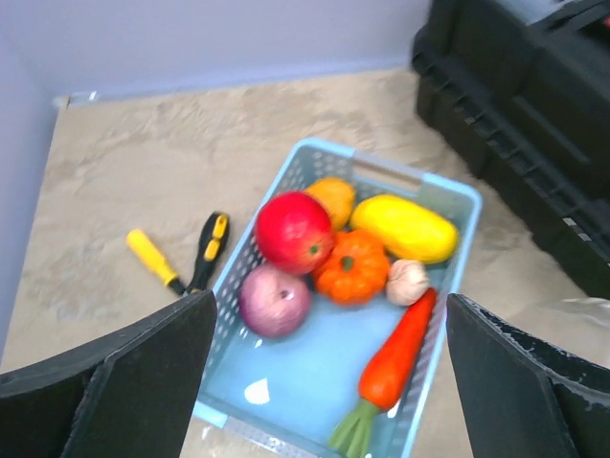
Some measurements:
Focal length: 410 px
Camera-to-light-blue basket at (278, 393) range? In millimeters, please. 416 mm
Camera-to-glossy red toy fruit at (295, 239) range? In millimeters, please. 377 mm
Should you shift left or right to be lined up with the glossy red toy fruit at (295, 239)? Left
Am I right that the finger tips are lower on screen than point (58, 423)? No
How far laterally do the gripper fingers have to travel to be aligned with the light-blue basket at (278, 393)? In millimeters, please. 65 mm to the left
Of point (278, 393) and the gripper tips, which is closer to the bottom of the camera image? Point (278, 393)
